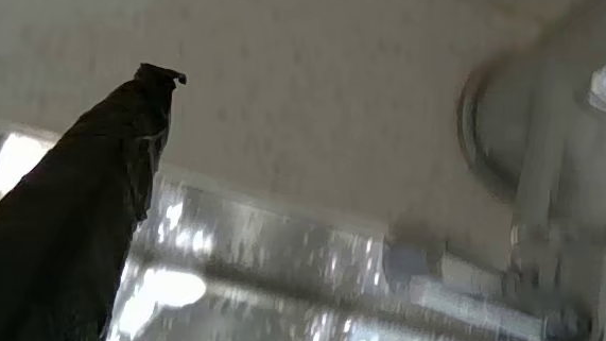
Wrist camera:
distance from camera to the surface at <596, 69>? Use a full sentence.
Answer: The surface at <596, 69> lies at roughly 151 mm from the camera.
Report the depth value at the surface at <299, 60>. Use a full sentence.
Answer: The surface at <299, 60> is at a depth of 220 mm.
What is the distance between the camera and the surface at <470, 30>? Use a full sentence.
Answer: The estimated depth of the surface at <470, 30> from the camera is 227 mm.
